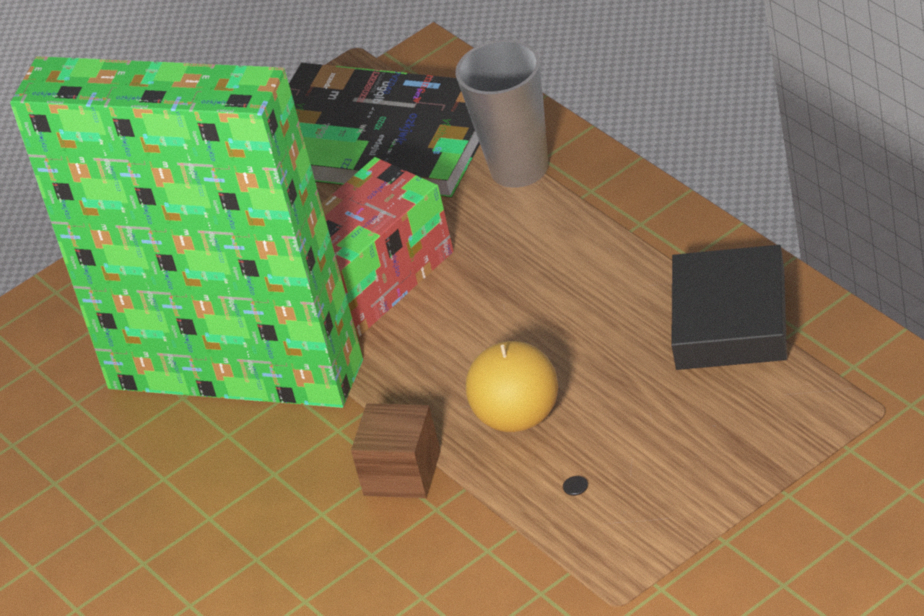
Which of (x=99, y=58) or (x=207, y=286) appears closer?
(x=207, y=286)

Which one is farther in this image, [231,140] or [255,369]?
[255,369]

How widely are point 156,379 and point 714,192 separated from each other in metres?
1.530

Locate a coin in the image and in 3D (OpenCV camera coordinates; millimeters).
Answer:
(575, 485), at (82, 128, 2421)

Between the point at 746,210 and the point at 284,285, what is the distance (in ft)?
5.172

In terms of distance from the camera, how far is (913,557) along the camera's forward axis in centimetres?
231.9

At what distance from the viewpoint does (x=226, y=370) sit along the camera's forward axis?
2.531 meters

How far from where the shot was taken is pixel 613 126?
4.106 metres

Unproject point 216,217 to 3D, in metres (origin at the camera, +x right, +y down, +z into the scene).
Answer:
(-0.176, -0.065, 2.417)

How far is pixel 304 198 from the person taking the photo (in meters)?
2.421

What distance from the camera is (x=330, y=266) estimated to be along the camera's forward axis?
8.133ft

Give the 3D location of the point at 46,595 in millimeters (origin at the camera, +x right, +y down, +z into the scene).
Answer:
(-300, 208, 2438)

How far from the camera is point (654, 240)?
2604 mm

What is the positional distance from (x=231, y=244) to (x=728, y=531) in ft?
1.355

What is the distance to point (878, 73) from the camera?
303.7 centimetres

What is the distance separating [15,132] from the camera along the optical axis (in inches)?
169.46

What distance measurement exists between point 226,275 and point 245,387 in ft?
0.386

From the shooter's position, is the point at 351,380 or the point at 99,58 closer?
the point at 351,380
